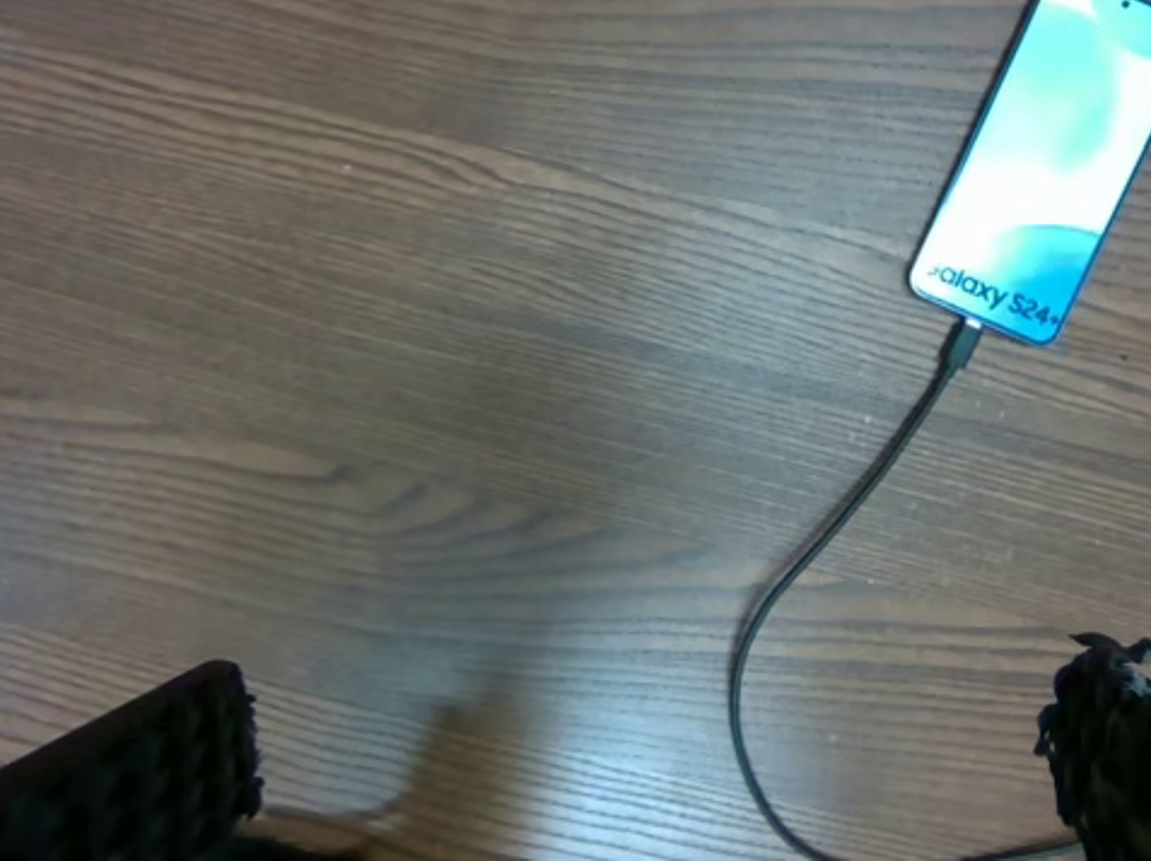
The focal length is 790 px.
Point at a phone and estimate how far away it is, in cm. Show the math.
Pixel: (1096, 66)
Opposite edges: (979, 123), (1126, 190)
Size in pixels = sqrt((1126 - 979)^2 + (190 - 123)^2) = 162 px
Real size ≈ 7.4 cm
Depth = focal length * real size / size in pixels = 790 * 7.4 / 162 = 36.1 cm
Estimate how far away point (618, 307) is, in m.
0.371
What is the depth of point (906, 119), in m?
0.361
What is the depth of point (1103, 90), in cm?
35.0
